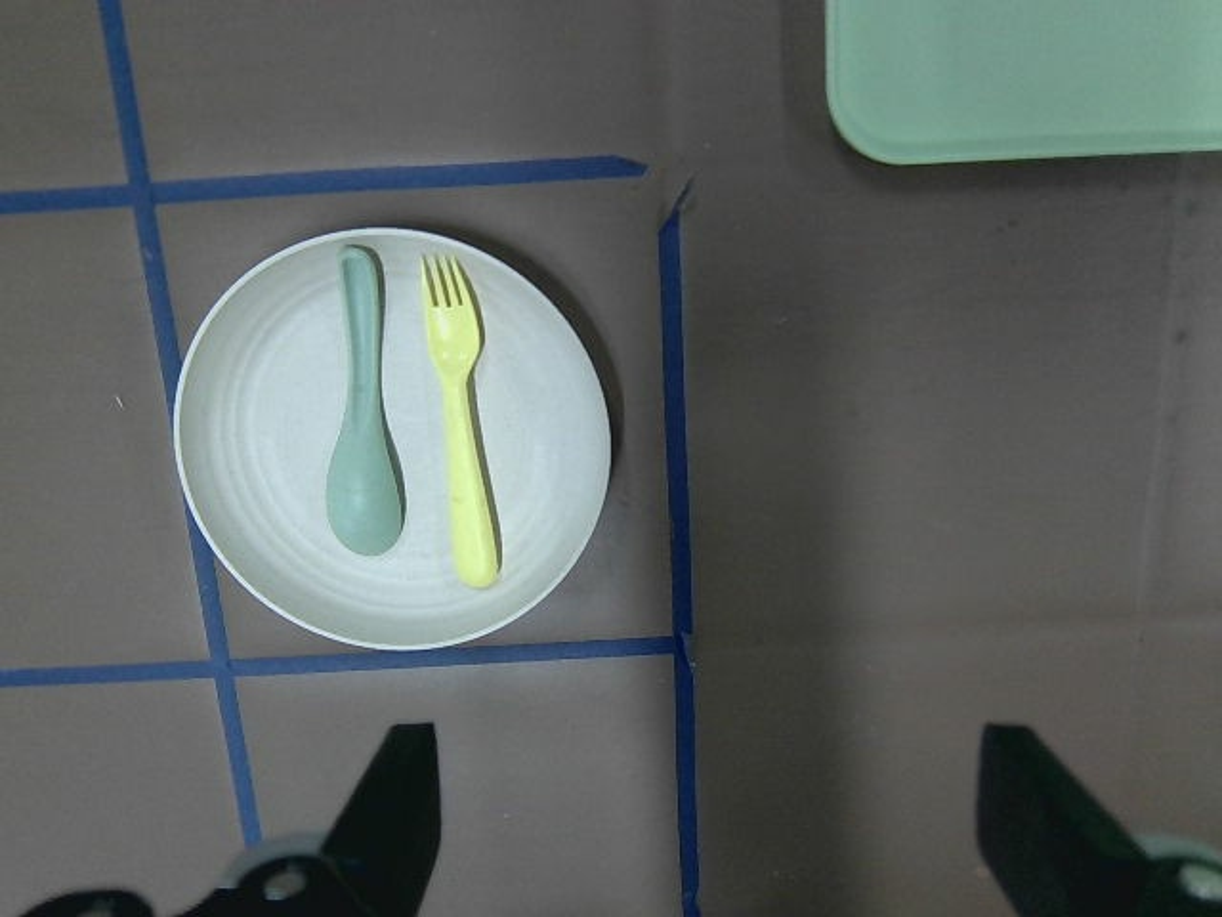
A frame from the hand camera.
Input: Grasp planning: width of the plate at pixel <260, 383>? [cm] Round it.
Output: 20cm
